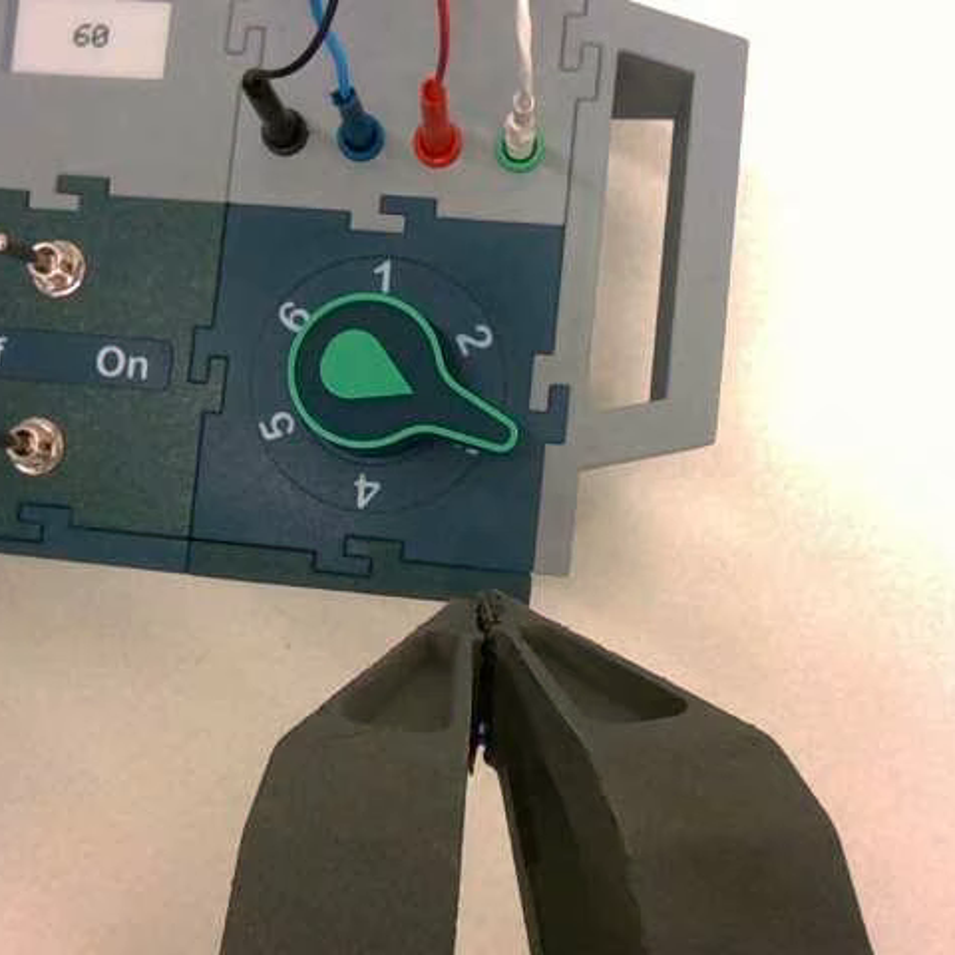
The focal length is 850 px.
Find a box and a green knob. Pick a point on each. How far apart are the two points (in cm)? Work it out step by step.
Box: pixel (48, 538), depth ~ 25.2 cm
Green knob: pixel (361, 377), depth ~ 22.5 cm
Offset across the image ~ 10.6 cm
Depth offset = 25.2 - 22.5 = 2.7 cm
Total distance = sqrt(offset across the image**2 + depth offset**2) = sqrt(10.6**2 + 2.7**2) = 10.9 cm
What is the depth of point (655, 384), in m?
0.250
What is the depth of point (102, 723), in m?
0.338
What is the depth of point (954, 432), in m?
0.319
